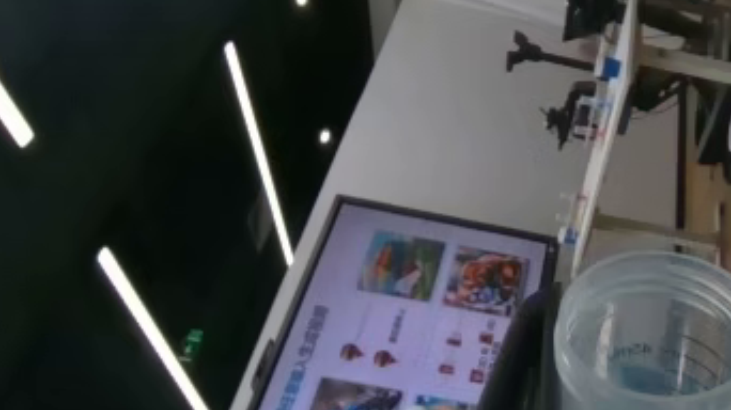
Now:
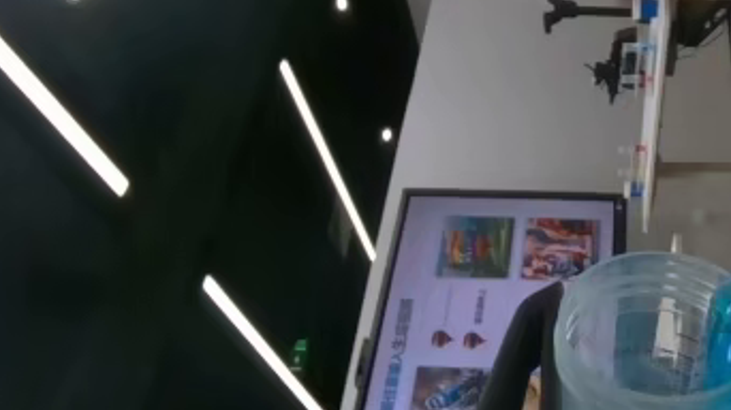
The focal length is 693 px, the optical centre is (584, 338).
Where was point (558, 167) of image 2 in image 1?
[497, 201]
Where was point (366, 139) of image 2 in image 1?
[304, 139]
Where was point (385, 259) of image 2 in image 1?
[306, 262]
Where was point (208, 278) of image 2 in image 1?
[105, 250]
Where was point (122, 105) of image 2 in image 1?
[43, 55]
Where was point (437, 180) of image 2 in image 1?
[370, 192]
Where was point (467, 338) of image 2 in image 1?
[378, 356]
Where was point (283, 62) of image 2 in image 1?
[228, 45]
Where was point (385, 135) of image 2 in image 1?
[324, 138]
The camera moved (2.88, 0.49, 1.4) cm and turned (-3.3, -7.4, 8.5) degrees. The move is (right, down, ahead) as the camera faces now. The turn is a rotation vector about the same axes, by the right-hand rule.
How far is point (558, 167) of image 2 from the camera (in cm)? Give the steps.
In image 1: (497, 201)
Lens distortion: small
With the camera's turn undone = (497, 201) rotated by (3.3, 7.4, -8.5) degrees = (564, 169)
Parallax in x = 564 - 558 = 6 px, too small to triangulate
Depth by eye ~ 399.3 cm
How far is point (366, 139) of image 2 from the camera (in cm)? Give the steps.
In image 1: (304, 139)
Lens distortion: small
With the camera's turn undone = (304, 139) rotated by (3.3, 7.4, -8.5) degrees = (372, 141)
Parallax in x = 372 - 366 = 6 px, too small to triangulate
Depth by eye ~ 582.2 cm
